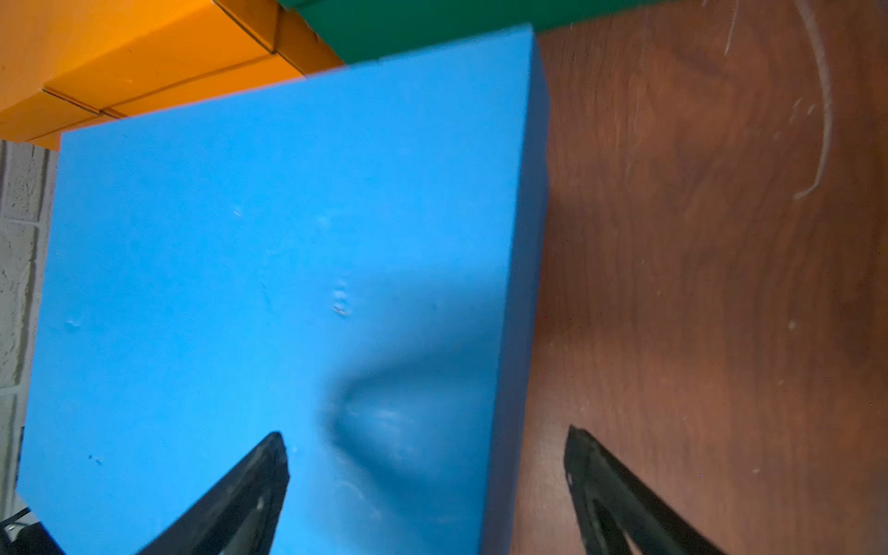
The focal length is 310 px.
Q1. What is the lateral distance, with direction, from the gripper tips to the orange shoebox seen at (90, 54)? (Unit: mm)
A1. That's 251 mm to the left.

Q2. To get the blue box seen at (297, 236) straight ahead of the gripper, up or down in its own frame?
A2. Move the gripper up.

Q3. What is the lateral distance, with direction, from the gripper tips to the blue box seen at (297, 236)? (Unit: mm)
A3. That's 53 mm to the left.

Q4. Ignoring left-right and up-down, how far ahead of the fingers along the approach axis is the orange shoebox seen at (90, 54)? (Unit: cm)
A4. 20.4 cm ahead.

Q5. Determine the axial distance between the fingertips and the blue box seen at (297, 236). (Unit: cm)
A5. 5.0 cm.

